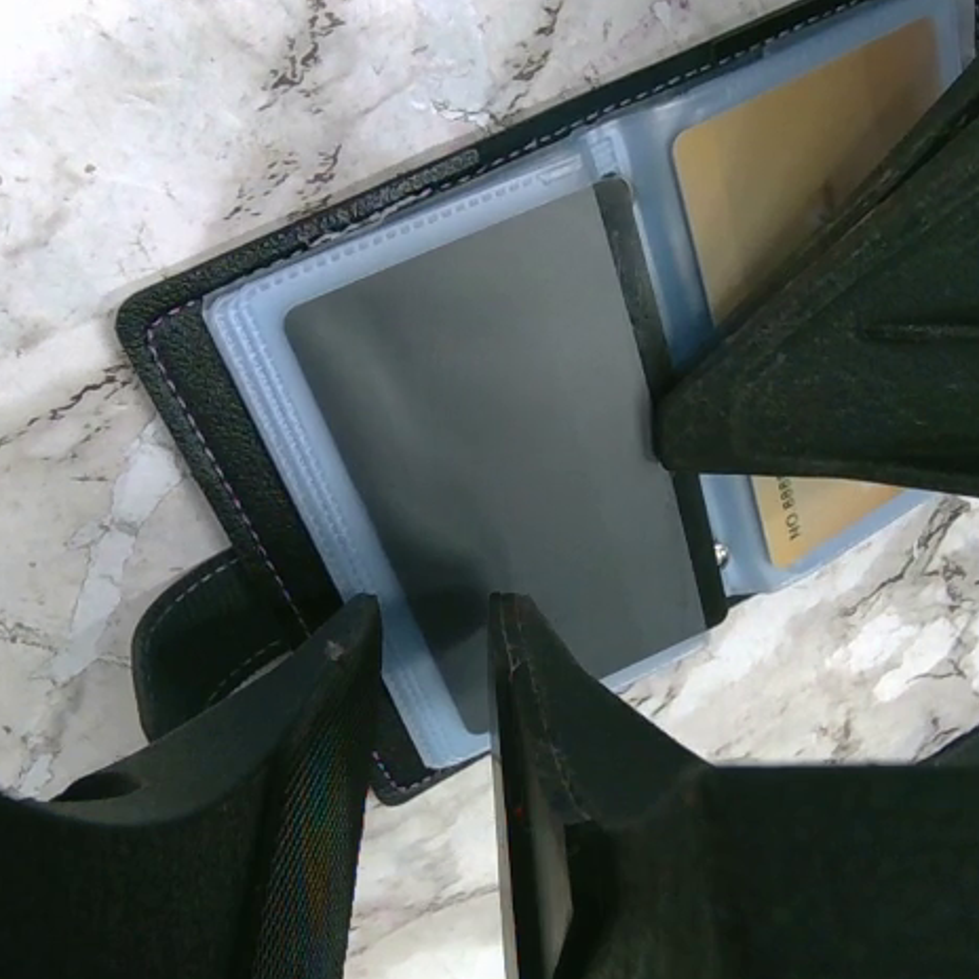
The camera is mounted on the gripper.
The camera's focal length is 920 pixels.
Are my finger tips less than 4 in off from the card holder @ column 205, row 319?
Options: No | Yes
Yes
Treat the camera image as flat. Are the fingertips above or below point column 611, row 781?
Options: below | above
above
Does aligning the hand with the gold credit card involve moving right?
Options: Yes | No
Yes
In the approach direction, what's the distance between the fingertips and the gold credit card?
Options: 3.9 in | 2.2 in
2.2 in
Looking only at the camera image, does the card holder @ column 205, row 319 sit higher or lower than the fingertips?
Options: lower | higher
higher
